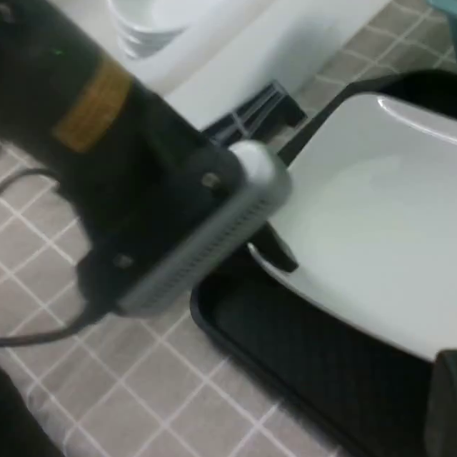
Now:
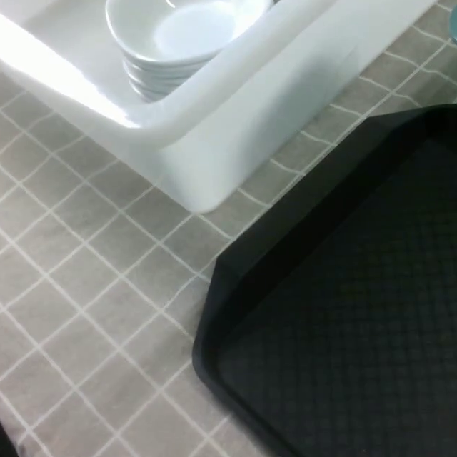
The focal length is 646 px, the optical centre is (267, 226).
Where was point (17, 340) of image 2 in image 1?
[24, 301]
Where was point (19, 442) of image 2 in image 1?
[28, 393]
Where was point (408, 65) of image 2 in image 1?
[388, 38]
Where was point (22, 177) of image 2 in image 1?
[25, 155]
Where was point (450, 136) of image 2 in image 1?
[430, 99]
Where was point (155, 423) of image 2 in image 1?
[156, 369]
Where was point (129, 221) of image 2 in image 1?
hidden
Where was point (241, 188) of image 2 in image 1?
hidden
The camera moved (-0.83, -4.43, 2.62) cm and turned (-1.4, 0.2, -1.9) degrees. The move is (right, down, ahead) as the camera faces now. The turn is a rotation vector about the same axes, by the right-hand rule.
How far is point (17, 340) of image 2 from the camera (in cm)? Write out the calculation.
Match in image 1: (24, 301)
Lens distortion: small
Corrected for the turn = (24, 301) rotated by (1.4, -0.2, 1.9) degrees = (20, 277)
Parallax in y = 277 - 340 = -63 px
Pixels from centre = 277 - 226 = 51 px
Depth = (focal length × move down - pixels from centre × move ahead) / parallax = (646 × (-4.43) - 51 × 2.62) / (-63) = (-2861.78 - 133.62) / (-63) = -2995.4 / (-63) = 47.5 cm
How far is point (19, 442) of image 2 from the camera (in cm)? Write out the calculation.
Match in image 1: (28, 393)
Lens distortion: small
Corrected for the turn = (28, 393) rotated by (1.4, -0.2, 1.9) degrees = (22, 368)
Parallax in y = 368 - 442 = -74 px
Pixels from centre = 368 - 226 = 142 px
Depth = (focal length × move down - pixels from centre × move ahead) / parallax = (646 × (-4.43) - 142 × 2.62) / (-74) = (-2861.78 - 372.04) / (-74) = -3233.82 / (-74) = 43.7 cm
